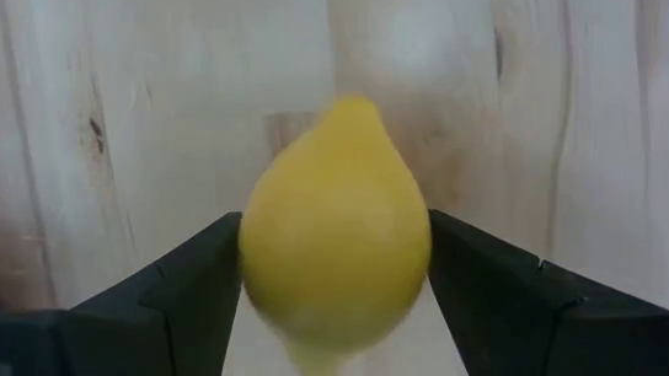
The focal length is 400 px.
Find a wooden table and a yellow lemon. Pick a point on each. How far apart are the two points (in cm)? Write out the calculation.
Wooden table: pixel (85, 69), depth ≈ 12.0 cm
Yellow lemon: pixel (333, 226), depth ≈ 7.7 cm
Difference in the image plane ≈ 8.1 cm
Depth difference = 12.0 - 7.7 = 4.3 cm
Total distance = √(difference in the image plane² + depth difference²) = √(8.1² + 4.3²) = 9.2 cm
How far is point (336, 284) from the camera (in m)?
0.077
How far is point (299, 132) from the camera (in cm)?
11.5
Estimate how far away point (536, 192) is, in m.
0.111
